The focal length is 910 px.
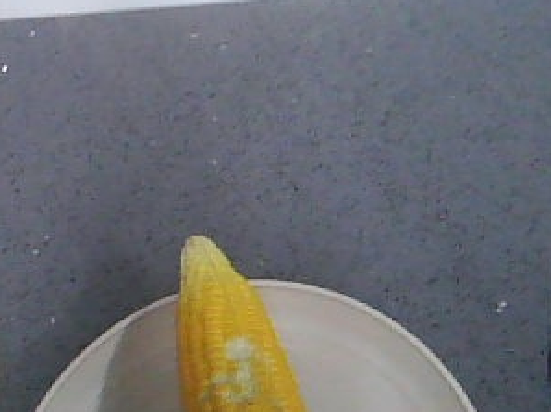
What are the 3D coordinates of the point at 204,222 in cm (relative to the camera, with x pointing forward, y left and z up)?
(50.4, 3.9, -0.9)

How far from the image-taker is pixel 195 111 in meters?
0.563

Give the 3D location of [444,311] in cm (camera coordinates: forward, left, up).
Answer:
(46.2, -8.3, -5.2)

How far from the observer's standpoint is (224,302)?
1.325 feet

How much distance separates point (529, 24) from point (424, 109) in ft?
0.373

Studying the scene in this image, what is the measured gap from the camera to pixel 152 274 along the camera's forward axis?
483 mm

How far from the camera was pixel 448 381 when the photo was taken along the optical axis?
409 mm

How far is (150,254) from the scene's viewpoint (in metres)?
0.492

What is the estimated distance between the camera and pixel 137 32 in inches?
24.24

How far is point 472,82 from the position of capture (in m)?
0.571

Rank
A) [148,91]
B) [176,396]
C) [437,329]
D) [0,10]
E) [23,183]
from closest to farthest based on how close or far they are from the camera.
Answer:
[176,396] < [437,329] < [23,183] < [148,91] < [0,10]

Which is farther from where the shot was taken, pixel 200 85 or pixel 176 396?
pixel 200 85

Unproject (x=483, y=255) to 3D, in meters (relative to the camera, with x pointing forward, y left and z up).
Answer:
(0.483, -0.108, -0.026)

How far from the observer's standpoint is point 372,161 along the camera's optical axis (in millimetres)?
530

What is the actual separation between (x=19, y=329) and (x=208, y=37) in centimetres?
24.2

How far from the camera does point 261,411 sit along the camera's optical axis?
1.228 feet

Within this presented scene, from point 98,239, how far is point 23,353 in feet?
0.244

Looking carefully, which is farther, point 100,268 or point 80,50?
point 80,50

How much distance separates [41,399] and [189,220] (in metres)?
0.121

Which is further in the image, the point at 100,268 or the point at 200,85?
the point at 200,85

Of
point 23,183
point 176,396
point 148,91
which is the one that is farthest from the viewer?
point 148,91

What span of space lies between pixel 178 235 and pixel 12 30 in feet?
0.738

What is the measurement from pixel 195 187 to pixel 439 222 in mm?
137
